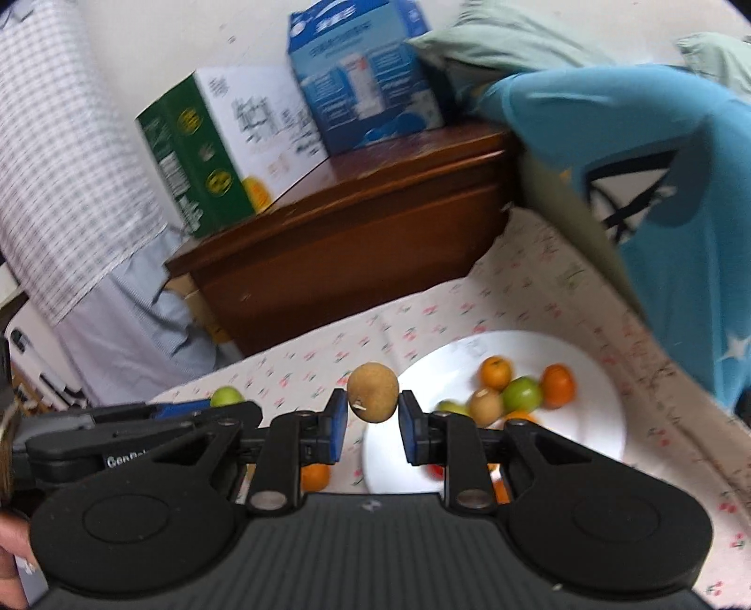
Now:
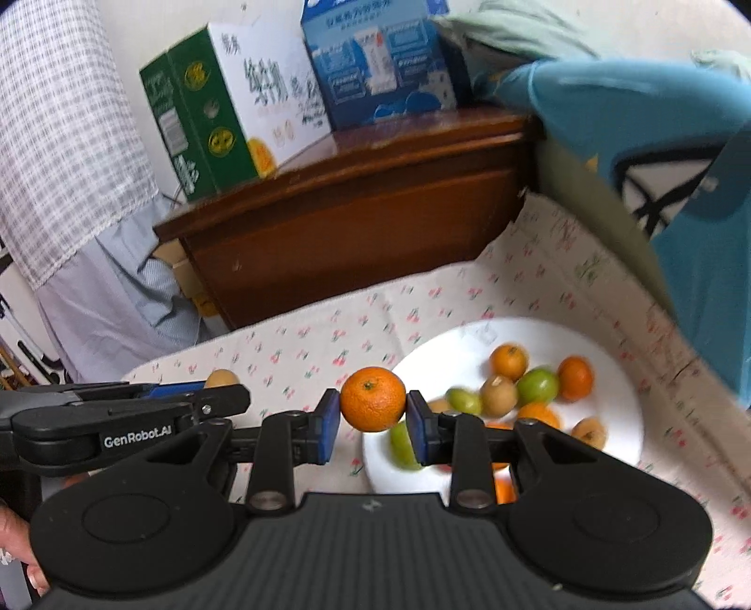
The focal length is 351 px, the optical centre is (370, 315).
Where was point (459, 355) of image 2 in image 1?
[450, 369]
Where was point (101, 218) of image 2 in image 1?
[113, 255]
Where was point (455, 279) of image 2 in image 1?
[449, 295]
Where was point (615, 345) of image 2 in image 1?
[598, 350]
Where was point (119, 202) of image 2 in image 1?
[130, 238]
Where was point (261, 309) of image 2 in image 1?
[270, 335]
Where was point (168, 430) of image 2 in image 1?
hidden
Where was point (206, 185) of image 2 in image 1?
[209, 223]
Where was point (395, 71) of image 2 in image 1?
[381, 94]
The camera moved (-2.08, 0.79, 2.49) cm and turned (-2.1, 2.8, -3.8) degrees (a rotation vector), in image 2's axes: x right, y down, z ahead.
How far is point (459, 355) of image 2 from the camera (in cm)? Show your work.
Match in image 1: (450, 369)
Lens distortion: small
Corrected for the turn = (450, 369) rotated by (2.1, -2.8, 3.8) degrees = (429, 360)
Parallax in x = 429 - 459 = -30 px
Pixels from centre = 429 - 370 = 59 px
Depth = (focal length × move right - pixels from centre × move ahead) / parallax = (351 × (-2.08) - 59 × 2.49) / (-30) = (-730.08 - 146.91) / (-30) = -876.99 / (-30) = 29.2 cm
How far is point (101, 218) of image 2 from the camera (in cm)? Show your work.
Match in image 1: (113, 255)
Lens distortion: too large to triangulate
Depth ≈ 49.2 cm
